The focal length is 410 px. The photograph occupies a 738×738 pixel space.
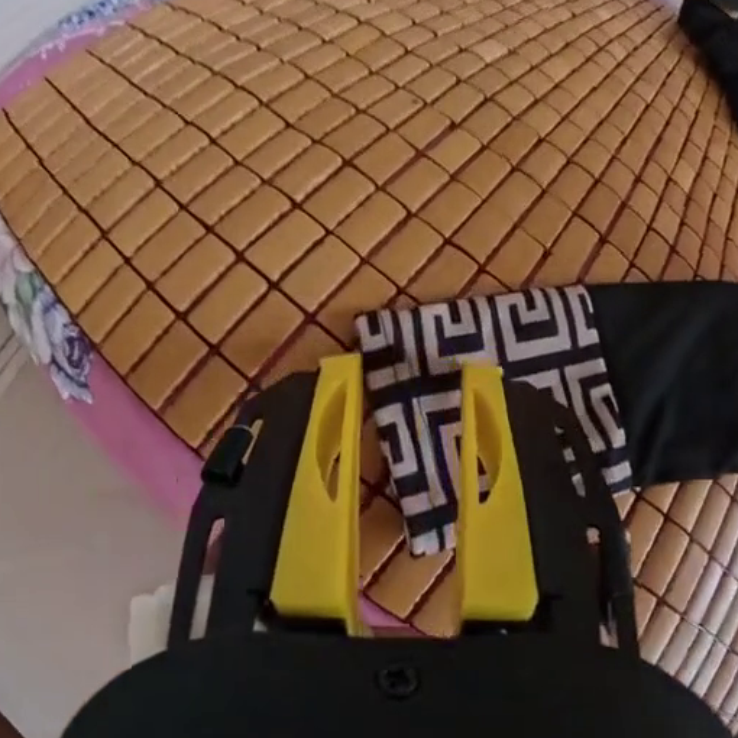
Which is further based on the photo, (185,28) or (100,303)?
(185,28)

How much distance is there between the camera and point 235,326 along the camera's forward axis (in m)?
0.191

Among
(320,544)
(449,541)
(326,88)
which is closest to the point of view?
(320,544)

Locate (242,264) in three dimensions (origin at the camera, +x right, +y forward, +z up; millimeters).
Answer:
(-65, 199, 52)

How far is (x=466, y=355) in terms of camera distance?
0.193m

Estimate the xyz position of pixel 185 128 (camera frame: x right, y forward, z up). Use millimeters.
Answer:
(-118, 217, 148)

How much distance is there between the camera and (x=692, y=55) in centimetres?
35.4

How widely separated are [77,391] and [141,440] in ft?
0.181

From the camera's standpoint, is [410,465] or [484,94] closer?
[410,465]

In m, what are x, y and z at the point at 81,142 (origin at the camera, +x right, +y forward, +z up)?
(-0.194, 0.208, 0.145)

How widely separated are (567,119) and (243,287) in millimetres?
274

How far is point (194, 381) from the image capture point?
184mm

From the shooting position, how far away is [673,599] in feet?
0.604

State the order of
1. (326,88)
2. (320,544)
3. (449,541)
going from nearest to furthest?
(320,544) → (449,541) → (326,88)

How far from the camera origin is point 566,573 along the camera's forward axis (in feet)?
0.203

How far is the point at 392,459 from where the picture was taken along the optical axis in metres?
0.177

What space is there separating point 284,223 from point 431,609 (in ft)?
0.680

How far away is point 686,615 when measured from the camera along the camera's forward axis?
182 millimetres

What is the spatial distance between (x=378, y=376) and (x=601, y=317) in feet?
0.445

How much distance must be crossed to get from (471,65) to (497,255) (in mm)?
178

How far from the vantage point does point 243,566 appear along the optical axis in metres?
0.068

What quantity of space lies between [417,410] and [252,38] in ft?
0.976

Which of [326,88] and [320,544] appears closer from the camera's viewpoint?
[320,544]
